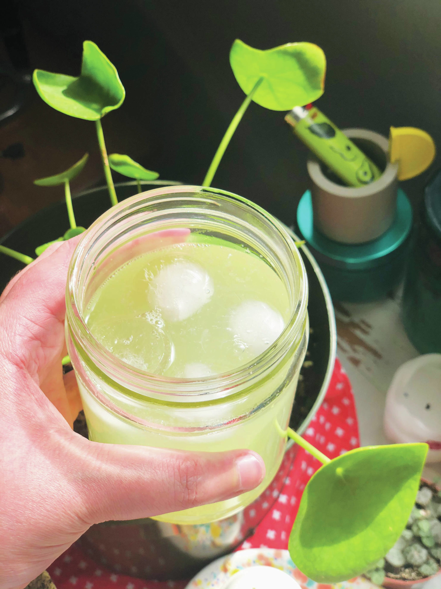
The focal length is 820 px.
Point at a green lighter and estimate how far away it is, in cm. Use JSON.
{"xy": [333, 146], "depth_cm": 42.7}
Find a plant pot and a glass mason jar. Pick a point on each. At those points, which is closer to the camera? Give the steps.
Plant pot: pixel (356, 202), depth ≈ 43.5 cm
Glass mason jar: pixel (202, 398), depth ≈ 28.4 cm
Compare the depths: 28.4 < 43.5
Closer to the camera: glass mason jar
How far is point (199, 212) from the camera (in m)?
0.342
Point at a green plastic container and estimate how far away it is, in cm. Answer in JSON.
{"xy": [359, 259], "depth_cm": 46.0}
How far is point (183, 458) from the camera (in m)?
0.296
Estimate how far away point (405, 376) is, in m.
0.451
